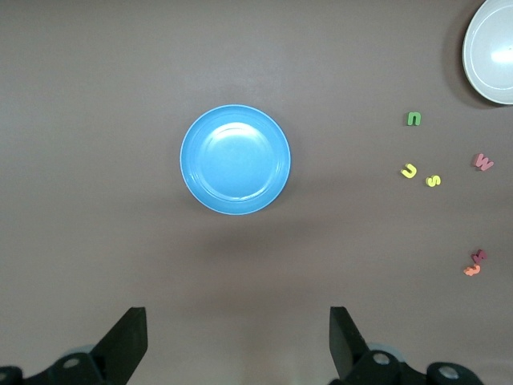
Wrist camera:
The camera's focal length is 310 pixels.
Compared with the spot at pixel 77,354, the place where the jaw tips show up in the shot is higher.
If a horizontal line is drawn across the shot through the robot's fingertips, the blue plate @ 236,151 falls above it.
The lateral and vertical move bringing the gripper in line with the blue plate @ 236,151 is 3.3 centimetres left and 10.7 centimetres up.
